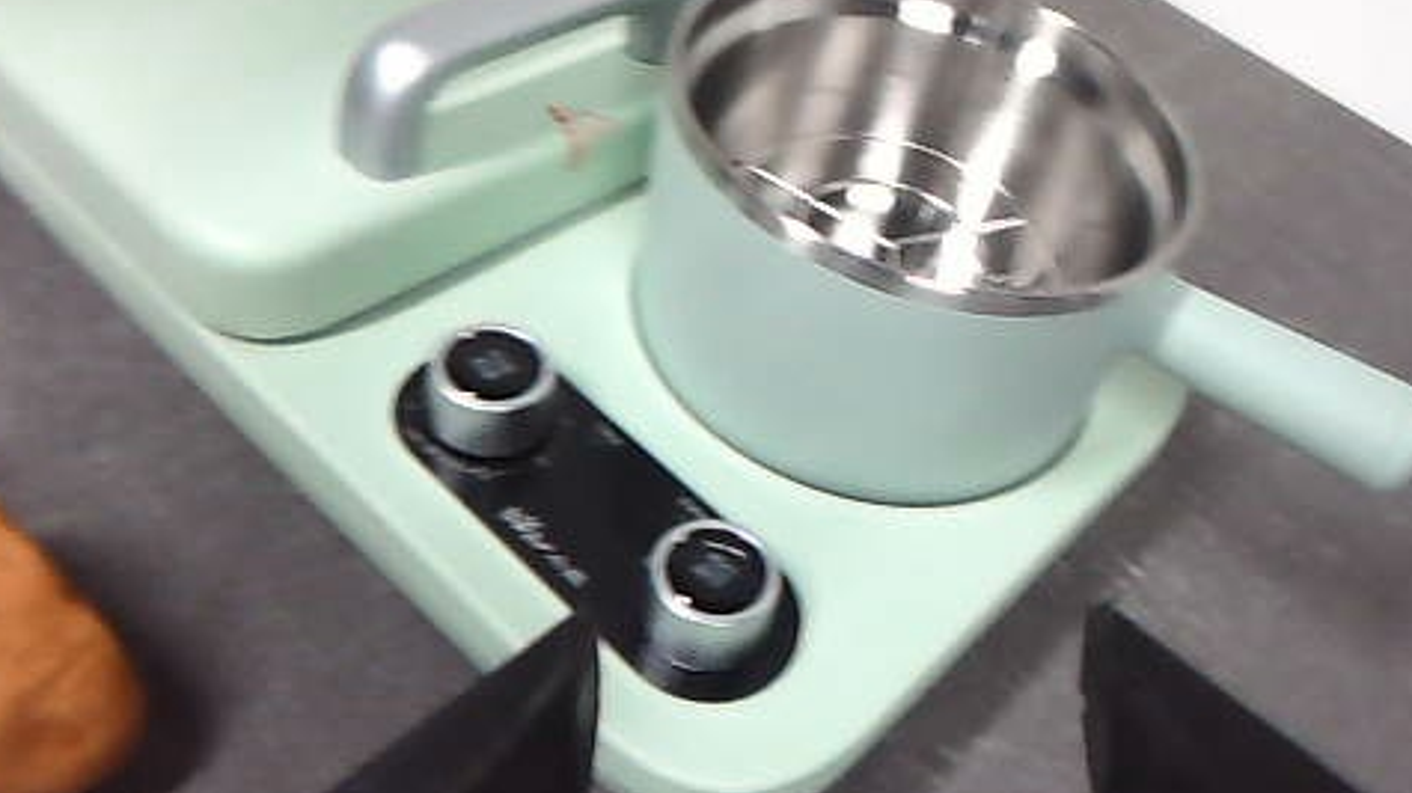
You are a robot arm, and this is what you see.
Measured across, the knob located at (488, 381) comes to 3.3 cm.
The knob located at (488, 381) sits 35.8 cm from the camera.
